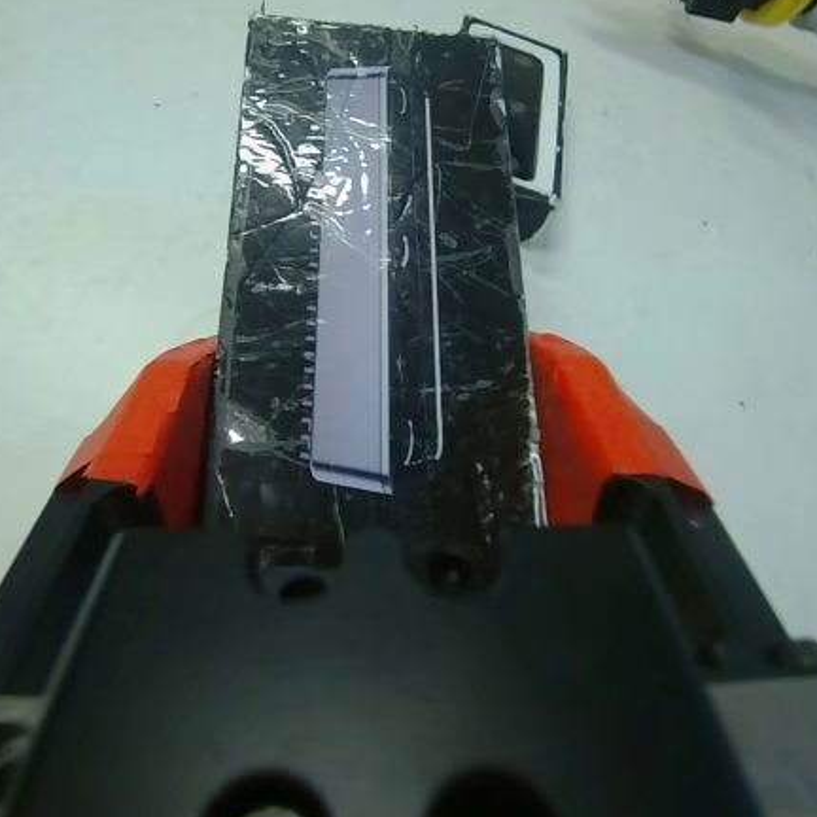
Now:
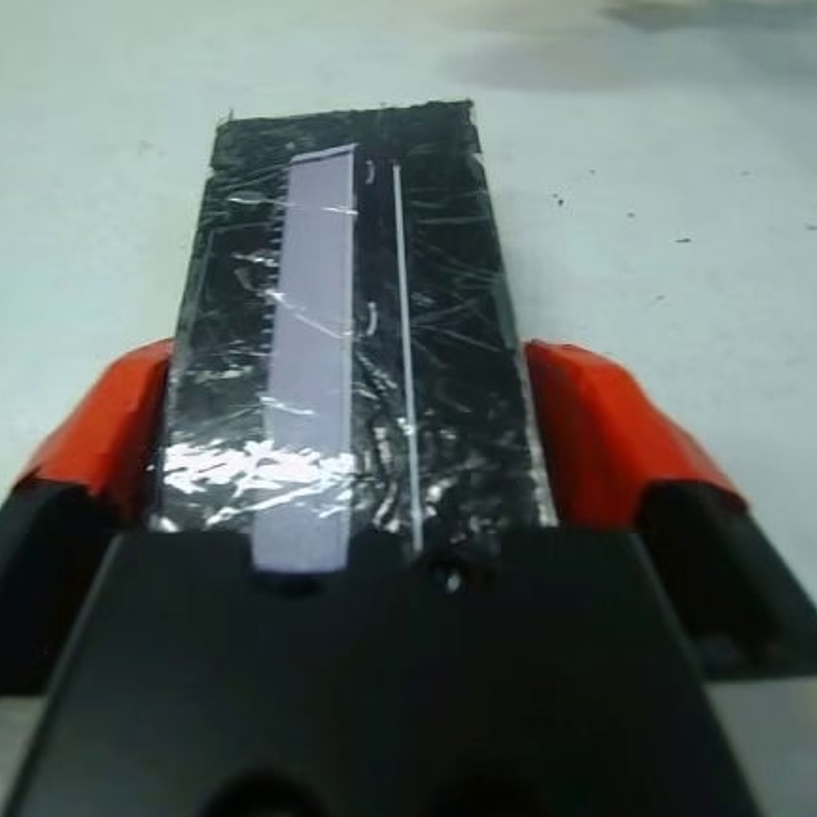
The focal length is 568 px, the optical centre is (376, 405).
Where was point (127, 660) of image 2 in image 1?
on the gripper
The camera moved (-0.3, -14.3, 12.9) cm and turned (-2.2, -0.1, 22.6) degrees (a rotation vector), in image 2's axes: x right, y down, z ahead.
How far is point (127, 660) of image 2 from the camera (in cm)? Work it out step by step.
In image 1: it moves with the camera, so can't triangulate
Depth ≈ 5.0 cm
